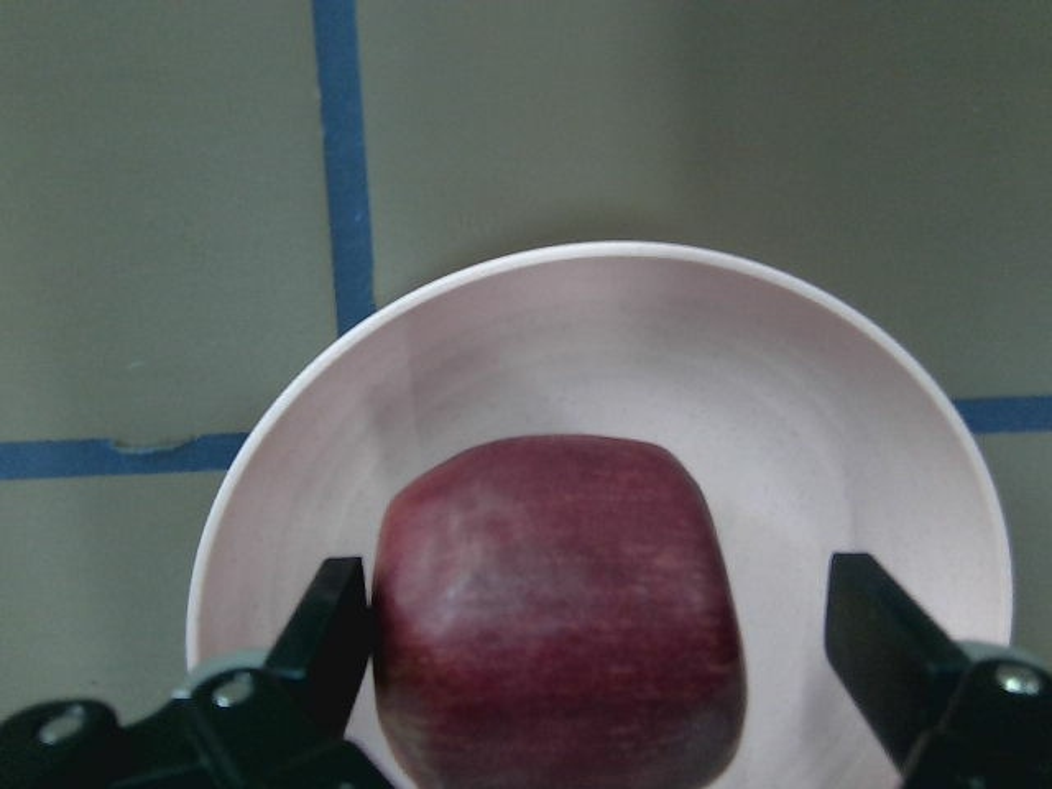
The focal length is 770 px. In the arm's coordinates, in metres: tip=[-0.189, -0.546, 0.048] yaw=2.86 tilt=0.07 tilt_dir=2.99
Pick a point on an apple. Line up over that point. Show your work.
Apple: pixel (561, 645)
Spot straight below the gripper: (594, 578)
Gap right in the image ≈ -0.010 m
Gap up in the image ≈ 0.005 m, ignoring height (the point only appears below the landing spot because of the viewpoint)
Image right, in the arm's axes = (cos(yaw), sin(yaw)) = (cos(2.86), sin(2.86)) = (-0.961, 0.278)
Image up, in the arm's axes = (-sin(yaw), cos(yaw)) = (-0.278, -0.961)
Move = gap right × image right + gap up × image up = -0.010 × (-0.961, 0.278) + 0.005 × (-0.278, -0.961) = (0.008, -0.008) m
Goal = tip + move = (-0.189, -0.546) + (0.008, -0.008) = (-0.181, -0.554) m
Distance to move = √(0.008² + (-0.008)²) = 0.011 m
Lined up before the move (within 0.02 m)? 0.011 < 0.02, so yes
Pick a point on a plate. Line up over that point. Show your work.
Plate: pixel (819, 442)
Spot straight below the gripper: (594, 578)
Gap right in the image ≈ 0.061 m
Gap up in the image ≈ 0.018 m
Image right, in the arm's axes = (cos(yaw), sin(yaw)) = (cos(2.86), sin(2.86)) = (-0.961, 0.278)
Image up, in the arm's axes = (-sin(yaw), cos(yaw)) = (-0.278, -0.961)
Move = gap right × image right + gap up × image up = 0.061 × (-0.961, 0.278) + 0.018 × (-0.278, -0.961) = (-0.064, 0.000) m
Goal = tip + move = (-0.189, -0.546) + (-0.064, 0.000) = (-0.253, -0.546) m
Distance to move = √((-0.064)² + 0.000²) = 0.064 m
Lined up before the move (within 0.02 m)? 0.064 ≥ 0.02, so no
